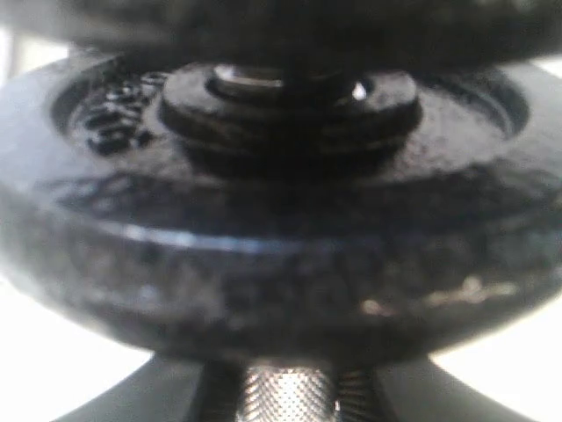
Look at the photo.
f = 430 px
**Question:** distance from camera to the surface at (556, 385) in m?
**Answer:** 0.203 metres

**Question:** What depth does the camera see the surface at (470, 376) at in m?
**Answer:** 0.199 metres

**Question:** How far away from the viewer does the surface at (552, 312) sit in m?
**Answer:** 0.199 metres

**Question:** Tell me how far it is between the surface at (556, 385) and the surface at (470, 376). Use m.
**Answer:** 0.043 metres

